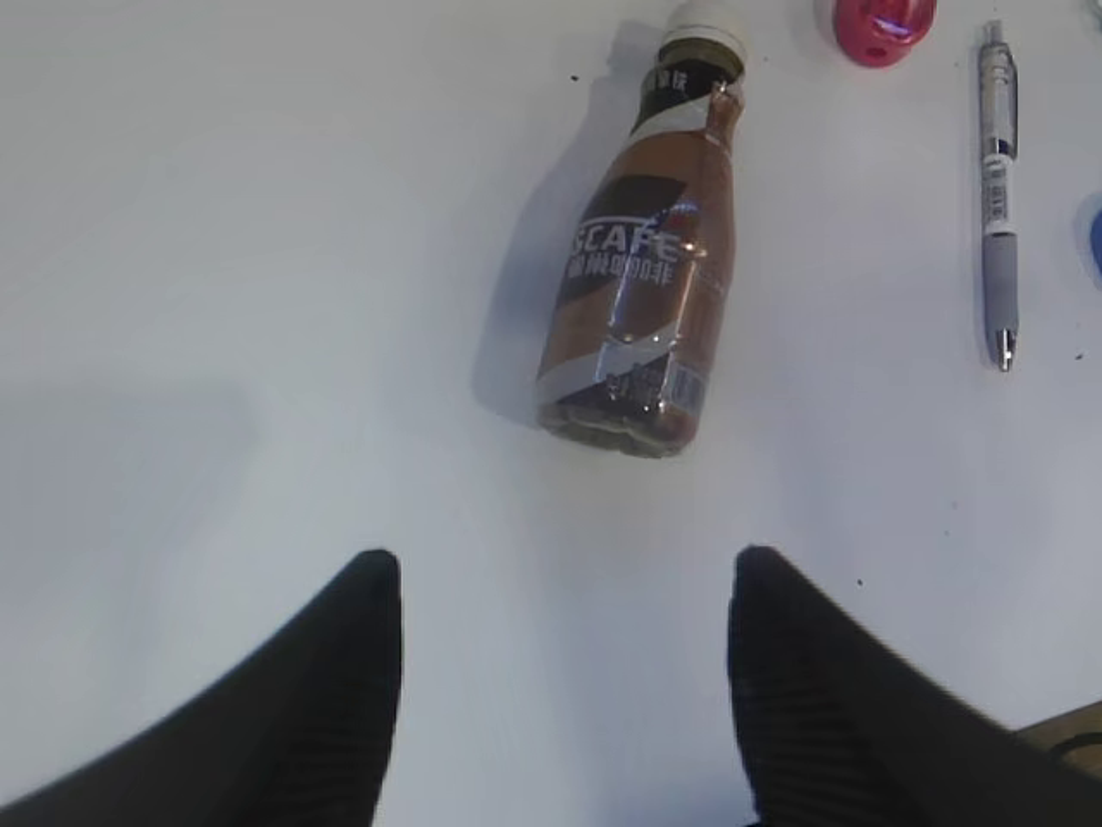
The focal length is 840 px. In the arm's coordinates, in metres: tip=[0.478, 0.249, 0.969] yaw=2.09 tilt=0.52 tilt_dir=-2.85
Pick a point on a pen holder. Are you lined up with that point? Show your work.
Pen holder: at (879, 33)
Spot straight below the gripper: (490, 544)
Offset right in the image ≈ 0.150 m
Offset up in the image ≈ 0.204 m
Image right, in the arm's axes = (cos(yaw), sin(yaw)) = (cos(2.09), sin(2.09)) = (-0.496, 0.868)
Image up, in the arm's axes = (-sin(yaw), cos(yaw)) = (-0.868, -0.496)
Move = offset right × image right + offset up × image up = 0.150 × (-0.496, 0.868) + 0.204 × (-0.868, -0.496) = (-0.251, 0.029) m
New position = tip + move = (0.478, 0.249) + (-0.251, 0.029) = (0.227, 0.278) m
Distance to move = √((-0.251)² + 0.029²) = 0.253 m
Lined up (within 0.02 m)? 0.253 ≥ 0.02, so no
